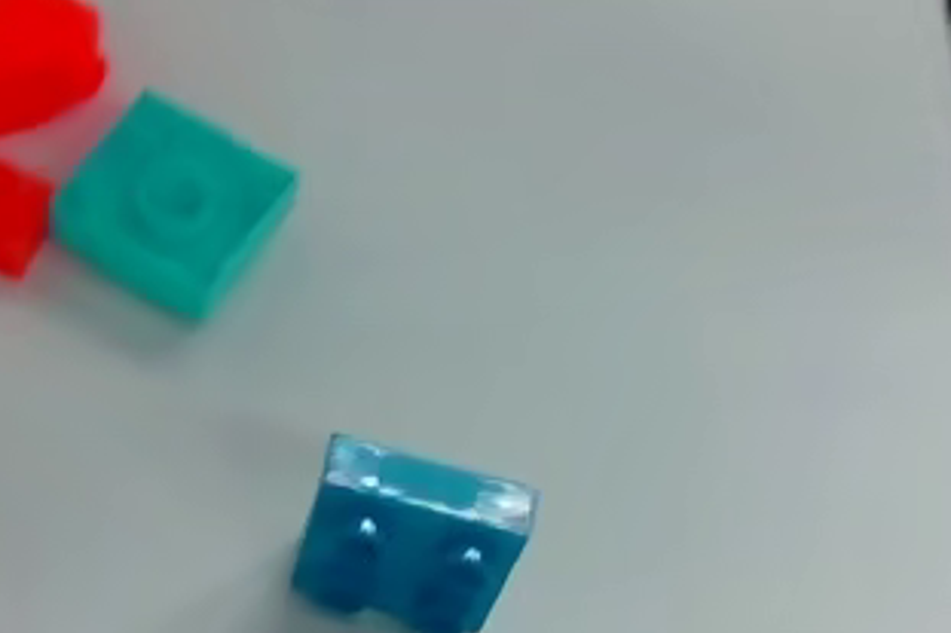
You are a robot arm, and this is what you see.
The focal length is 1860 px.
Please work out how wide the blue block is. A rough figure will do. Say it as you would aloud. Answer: three centimetres
